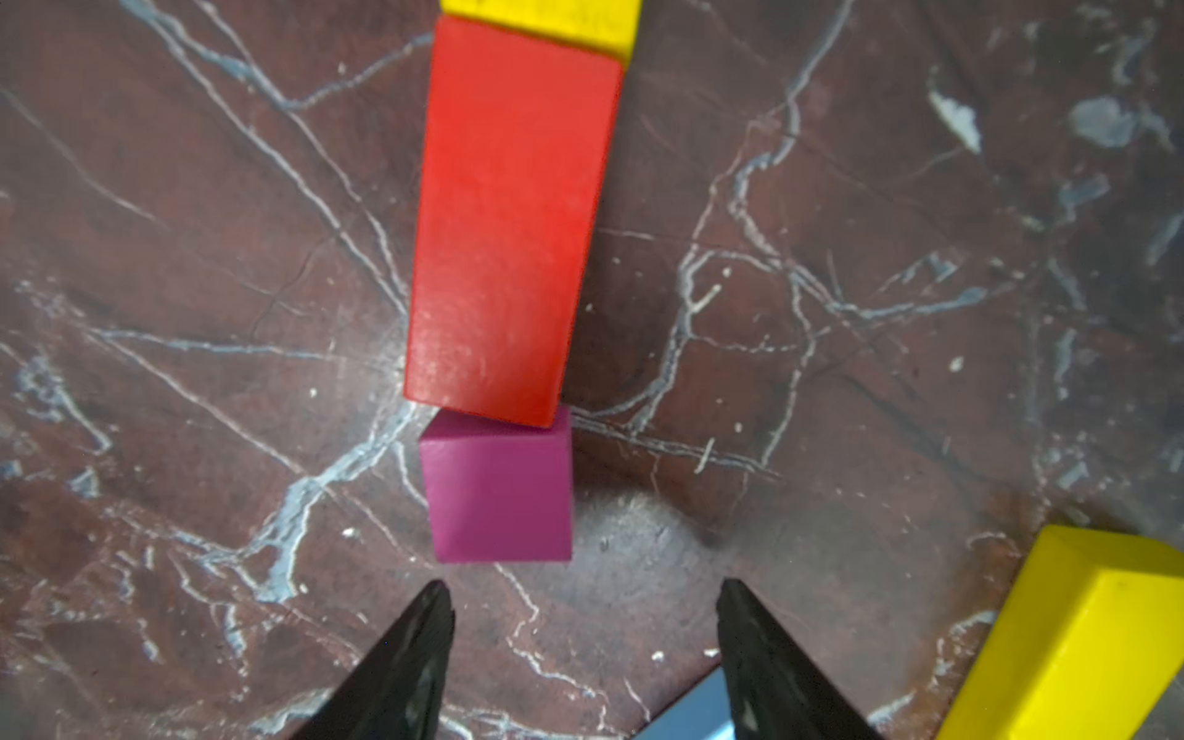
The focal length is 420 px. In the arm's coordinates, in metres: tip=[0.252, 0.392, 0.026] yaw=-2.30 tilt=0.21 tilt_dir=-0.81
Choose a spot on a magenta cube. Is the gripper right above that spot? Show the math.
Magenta cube: pixel (495, 466)
Spot straight below the gripper: (584, 555)
Offset right in the image: about -0.018 m
Offset up in the image: about 0.034 m
Image right, in the arm's axes = (cos(yaw), sin(yaw)) = (cos(-2.30), sin(-2.30)) = (-0.666, -0.746)
Image up, in the arm's axes = (-sin(yaw), cos(yaw)) = (0.746, -0.666)
Move = offset right * image right + offset up * image up = -0.018 * (-0.666, -0.746) + 0.034 * (0.746, -0.666) = (0.037, -0.009) m
Target = tip + move = (0.252, 0.392) + (0.037, -0.009) = (0.289, 0.383) m
Distance to move = sqrt(0.037^2 + (-0.009)^2) = 0.038 m
Lined up (within 0.02 m)? 0.038 >= 0.02, so no
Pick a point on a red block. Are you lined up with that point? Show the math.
Red block: pixel (524, 96)
Spot straight below the gripper: (584, 555)
Offset right in the image: about -0.010 m
Offset up in the image: about 0.094 m
Image right, in the arm's axes = (cos(yaw), sin(yaw)) = (cos(-2.30), sin(-2.30)) = (-0.666, -0.746)
Image up, in the arm's axes = (-sin(yaw), cos(yaw)) = (0.746, -0.666)
Move = offset right * image right + offset up * image up = -0.010 * (-0.666, -0.746) + 0.094 * (0.746, -0.666) = (0.077, -0.055) m
Target = tip + move = (0.252, 0.392) + (0.077, -0.055) = (0.329, 0.337) m
Distance to move = sqrt(0.077^2 + (-0.055)^2) = 0.095 m
Lined up (within 0.02 m)? 0.095 >= 0.02, so no
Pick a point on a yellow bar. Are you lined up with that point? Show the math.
Yellow bar: pixel (1067, 625)
Spot straight below the gripper: (584, 555)
Offset right in the image: about 0.113 m
Offset up in the image: about -0.006 m
Image right, in the arm's axes = (cos(yaw), sin(yaw)) = (cos(-2.30), sin(-2.30)) = (-0.666, -0.746)
Image up, in the arm's axes = (-sin(yaw), cos(yaw)) = (0.746, -0.666)
Move = offset right * image right + offset up * image up = 0.113 * (-0.666, -0.746) + (-0.006) * (0.746, -0.666) = (-0.080, -0.080) m
Target = tip + move = (0.252, 0.392) + (-0.080, -0.080) = (0.172, 0.312) m
Distance to move = sqrt((-0.080)^2 + (-0.080)^2) = 0.113 m
Lined up (within 0.02 m)? 0.113 >= 0.02, so no
